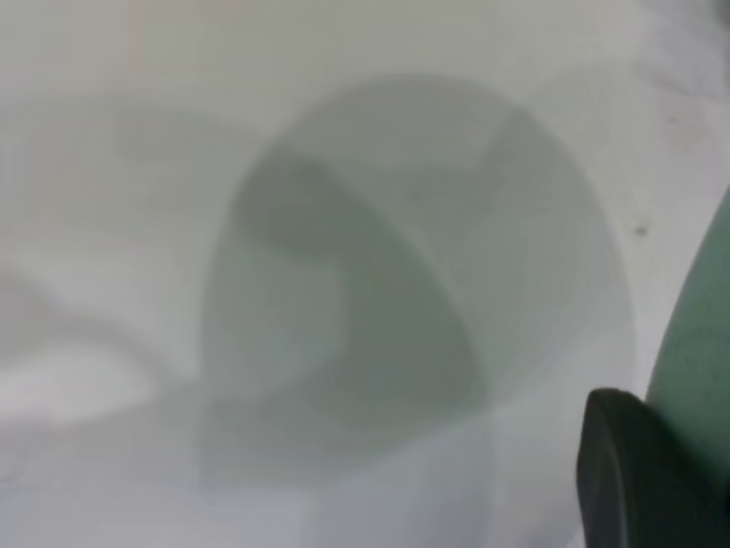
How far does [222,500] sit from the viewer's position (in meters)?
0.197

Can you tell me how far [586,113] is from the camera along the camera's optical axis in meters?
0.303

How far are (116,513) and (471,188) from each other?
15.8 centimetres

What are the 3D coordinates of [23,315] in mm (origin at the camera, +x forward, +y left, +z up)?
(168, 83, -8)

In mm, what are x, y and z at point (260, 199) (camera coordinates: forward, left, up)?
(207, 33, 25)

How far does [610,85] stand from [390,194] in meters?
0.140

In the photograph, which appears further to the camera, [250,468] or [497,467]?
[497,467]

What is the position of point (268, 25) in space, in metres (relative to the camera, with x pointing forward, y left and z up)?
(0.208, 0.031, 0.076)

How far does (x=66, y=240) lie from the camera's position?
17.3cm

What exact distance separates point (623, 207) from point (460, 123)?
0.104m

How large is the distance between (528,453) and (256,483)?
4.51 inches

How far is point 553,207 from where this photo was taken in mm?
285

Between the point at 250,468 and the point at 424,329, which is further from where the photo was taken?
the point at 424,329

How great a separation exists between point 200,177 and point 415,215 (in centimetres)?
7.8

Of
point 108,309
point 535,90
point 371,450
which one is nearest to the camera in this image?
point 108,309

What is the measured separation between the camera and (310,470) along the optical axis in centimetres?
21.4

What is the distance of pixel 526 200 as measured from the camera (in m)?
0.275

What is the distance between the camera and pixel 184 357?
192mm

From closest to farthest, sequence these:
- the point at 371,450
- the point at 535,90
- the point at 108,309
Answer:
the point at 108,309 → the point at 371,450 → the point at 535,90

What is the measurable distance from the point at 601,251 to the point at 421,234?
0.103 m

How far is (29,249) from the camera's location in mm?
169

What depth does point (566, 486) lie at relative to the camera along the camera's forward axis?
281mm

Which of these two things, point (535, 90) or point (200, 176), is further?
point (535, 90)
